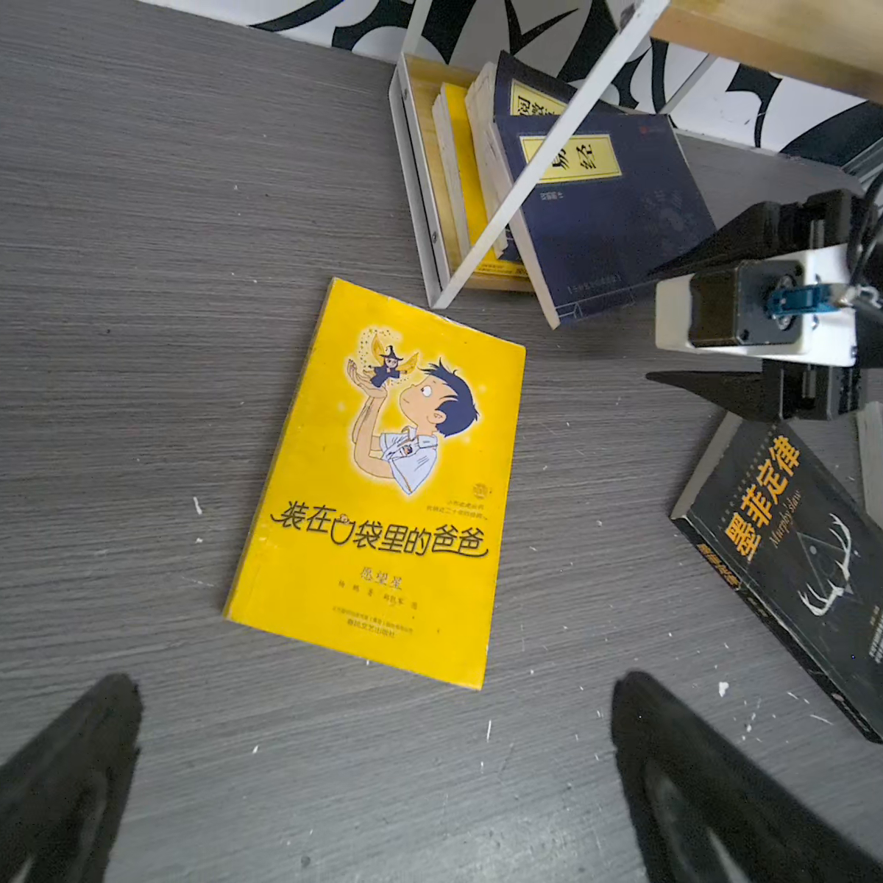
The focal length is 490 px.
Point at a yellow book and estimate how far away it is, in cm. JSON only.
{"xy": [382, 490], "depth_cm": 29.8}
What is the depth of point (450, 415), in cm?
32.7
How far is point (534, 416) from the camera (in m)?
0.371
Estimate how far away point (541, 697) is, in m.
0.301
